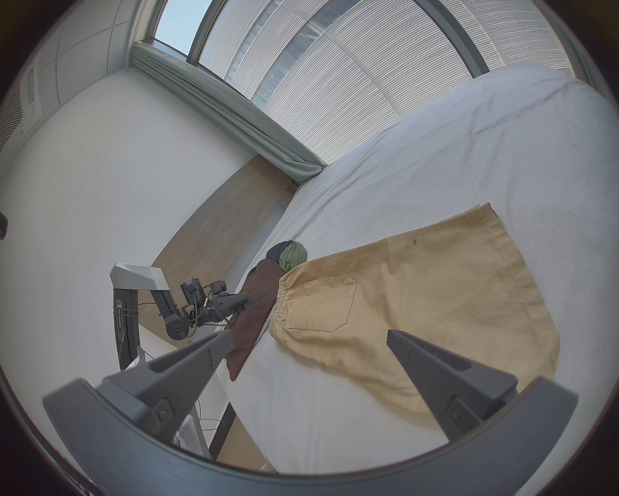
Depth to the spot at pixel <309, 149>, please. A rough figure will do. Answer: 47 in
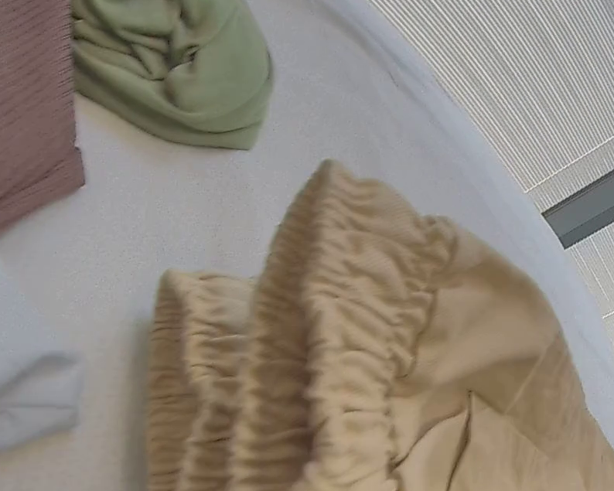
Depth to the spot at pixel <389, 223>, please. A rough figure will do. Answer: 3 in
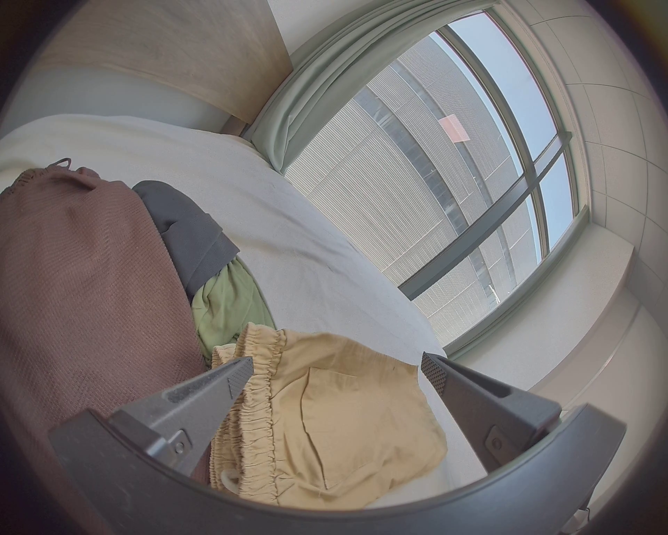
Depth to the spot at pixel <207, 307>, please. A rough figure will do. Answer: 6 in
